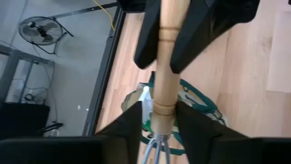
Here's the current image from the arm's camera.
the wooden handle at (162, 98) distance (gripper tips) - 1.7 cm
